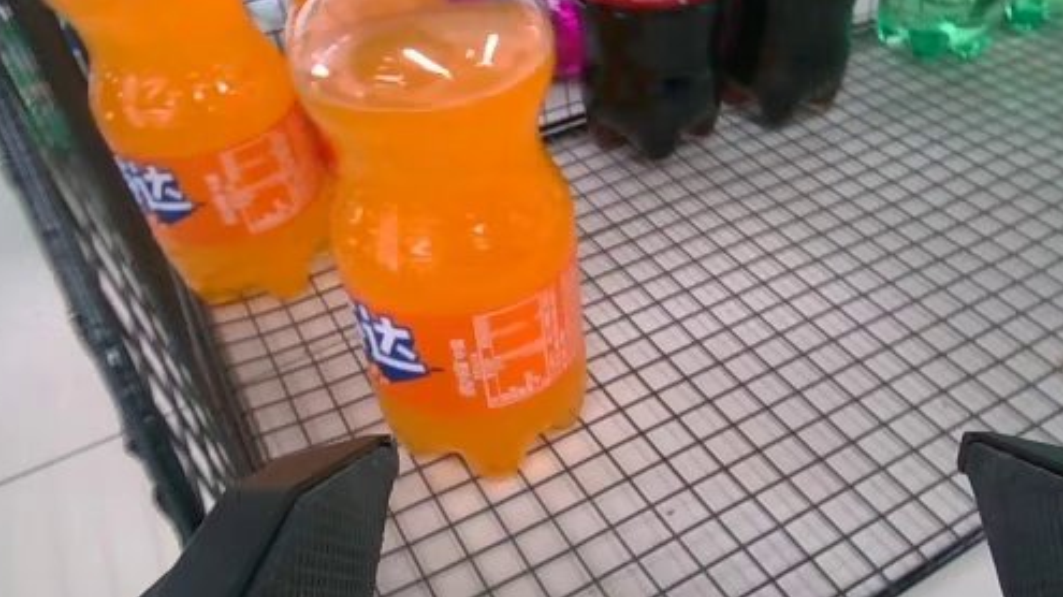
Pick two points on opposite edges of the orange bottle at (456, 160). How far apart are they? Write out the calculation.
True size ≈ 5.0 cm
Edges: (335, 176), (546, 149)
Size in the image = √((546 - 335)² + (176 - 149)²) = 213 px
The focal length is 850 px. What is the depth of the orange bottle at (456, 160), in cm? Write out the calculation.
Distance from the camera = focal length · true size / size in the image = 850 · 5.0 / 213 = 20.0 cm
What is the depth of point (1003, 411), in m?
0.260
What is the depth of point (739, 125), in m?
0.395
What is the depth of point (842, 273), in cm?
31.3
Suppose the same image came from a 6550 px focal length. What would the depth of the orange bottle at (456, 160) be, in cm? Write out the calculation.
Distance from the camera = focal length · true size / size in the image = 6550 · 5.0 / 213 = 153.8 cm
